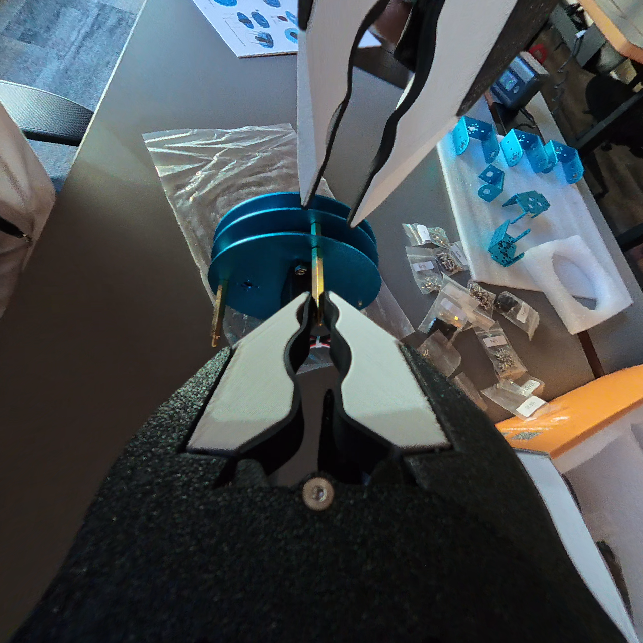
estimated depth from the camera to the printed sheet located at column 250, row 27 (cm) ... 40.7
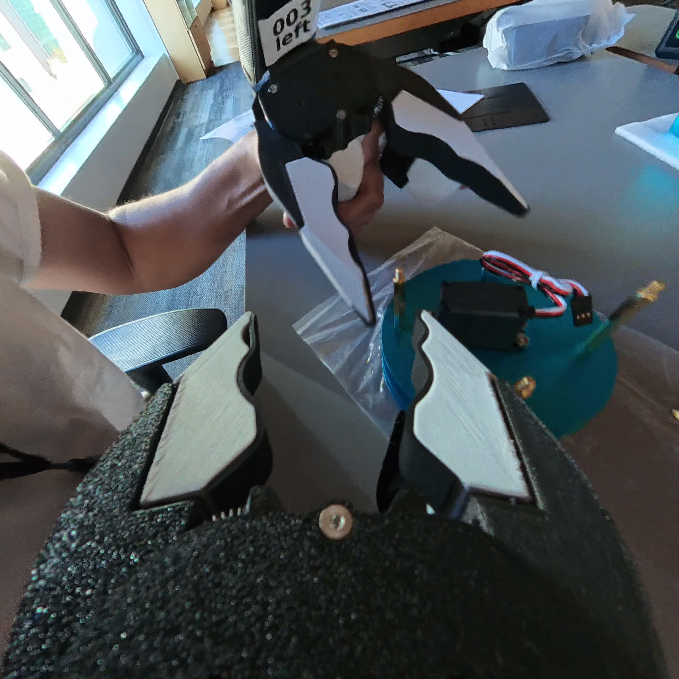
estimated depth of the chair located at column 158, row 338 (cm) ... 41.8
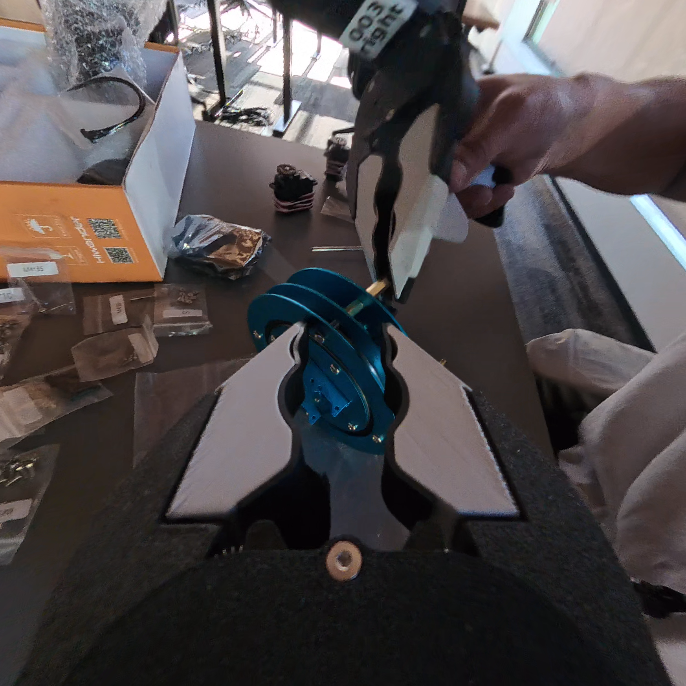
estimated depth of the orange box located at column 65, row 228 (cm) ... 24.0
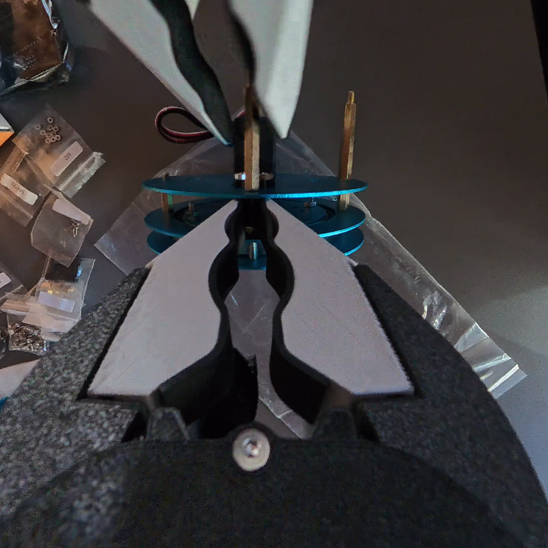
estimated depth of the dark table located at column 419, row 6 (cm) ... 19.6
